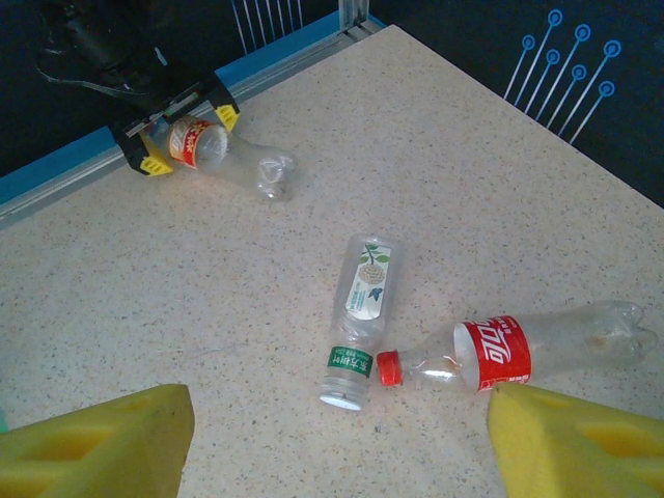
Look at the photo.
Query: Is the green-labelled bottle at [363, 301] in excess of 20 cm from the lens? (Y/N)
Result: Y.
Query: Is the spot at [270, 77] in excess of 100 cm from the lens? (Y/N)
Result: N.
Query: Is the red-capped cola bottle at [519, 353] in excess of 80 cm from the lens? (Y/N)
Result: N.
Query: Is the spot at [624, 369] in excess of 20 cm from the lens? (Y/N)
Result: Y.
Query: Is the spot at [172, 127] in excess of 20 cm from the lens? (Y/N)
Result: Y.
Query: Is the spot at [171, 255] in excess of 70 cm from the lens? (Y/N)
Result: N.
